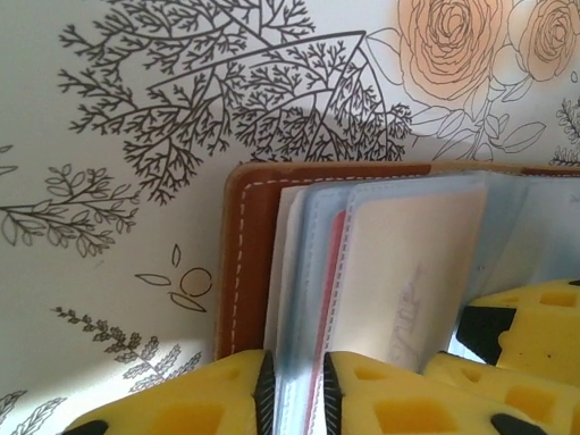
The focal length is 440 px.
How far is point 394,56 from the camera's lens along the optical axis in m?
0.10

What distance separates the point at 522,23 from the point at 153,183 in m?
0.11

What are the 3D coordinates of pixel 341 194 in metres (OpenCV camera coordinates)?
(0.011, -0.005, 0.093)

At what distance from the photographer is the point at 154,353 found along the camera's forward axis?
0.10 meters

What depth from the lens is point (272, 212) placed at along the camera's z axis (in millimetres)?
92

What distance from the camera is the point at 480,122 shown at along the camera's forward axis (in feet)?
0.42

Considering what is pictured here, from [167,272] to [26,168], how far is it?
34 millimetres

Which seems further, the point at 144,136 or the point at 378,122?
the point at 378,122

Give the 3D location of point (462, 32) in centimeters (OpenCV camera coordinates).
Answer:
(4.5, -4.8, 11.3)

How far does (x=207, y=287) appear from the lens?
10.1 centimetres

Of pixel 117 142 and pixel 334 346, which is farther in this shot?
pixel 334 346

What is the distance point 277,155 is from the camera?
99mm

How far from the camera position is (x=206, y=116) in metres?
0.09

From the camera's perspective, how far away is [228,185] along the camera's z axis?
9.0 cm

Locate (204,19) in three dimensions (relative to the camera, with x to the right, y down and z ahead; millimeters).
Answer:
(-16, -37, 82)

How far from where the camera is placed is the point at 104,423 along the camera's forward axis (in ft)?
0.21

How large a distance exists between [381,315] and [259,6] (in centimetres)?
7.9

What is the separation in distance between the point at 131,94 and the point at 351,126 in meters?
0.05

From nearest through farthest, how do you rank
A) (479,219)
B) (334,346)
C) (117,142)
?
1. (117,142)
2. (334,346)
3. (479,219)

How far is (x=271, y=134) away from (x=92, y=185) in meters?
0.04

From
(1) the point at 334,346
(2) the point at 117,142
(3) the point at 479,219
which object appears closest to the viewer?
(2) the point at 117,142

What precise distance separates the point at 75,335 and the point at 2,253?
0.88 inches

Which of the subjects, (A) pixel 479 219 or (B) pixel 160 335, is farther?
(A) pixel 479 219
